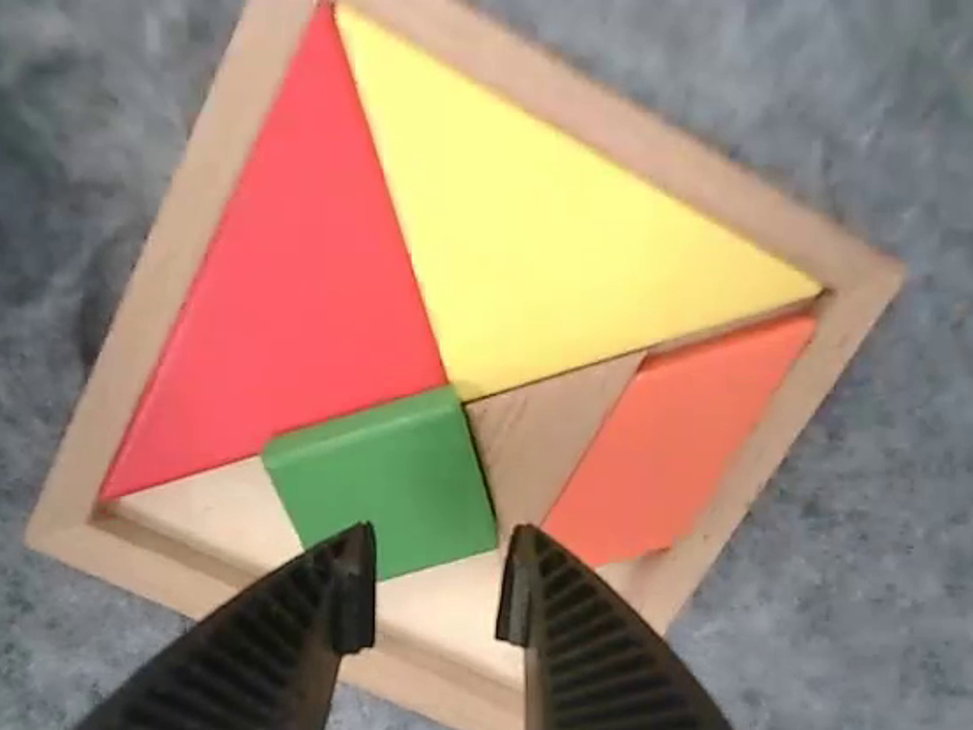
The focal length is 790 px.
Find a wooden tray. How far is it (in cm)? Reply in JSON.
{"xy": [152, 298], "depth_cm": 14.2}
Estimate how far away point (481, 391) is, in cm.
15.0
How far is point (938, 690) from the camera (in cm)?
17.8
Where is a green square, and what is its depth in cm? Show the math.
Position in the image: (377, 486)
Edge pixels: (291, 521), (479, 464)
Span in the image = √((479 − 291)² + (521 − 464)²) = 196 px
Actual span ≈ 3.7 cm
Depth = focal length × actual span / span in the image = 790 × 3.7 / 196 = 14.9 cm
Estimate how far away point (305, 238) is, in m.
0.14
